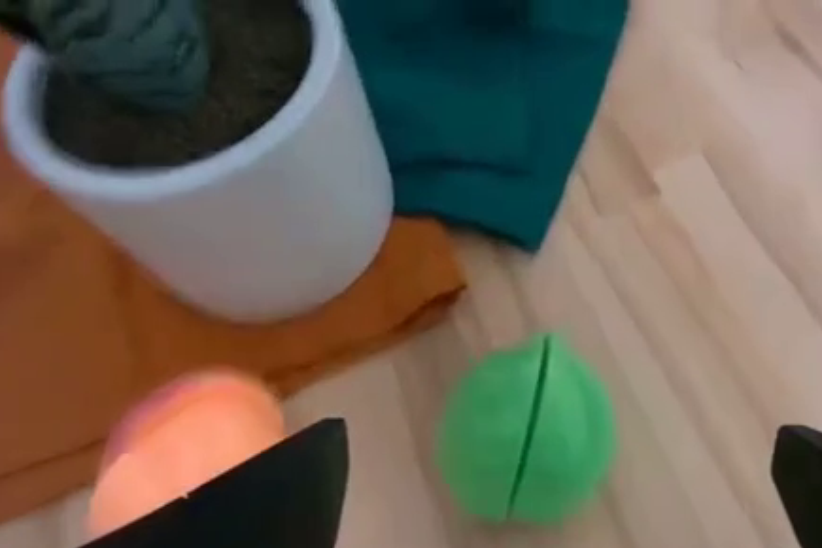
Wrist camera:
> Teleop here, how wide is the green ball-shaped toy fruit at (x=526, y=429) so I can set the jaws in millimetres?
51 millimeters
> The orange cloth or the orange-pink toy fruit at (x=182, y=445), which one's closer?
the orange-pink toy fruit
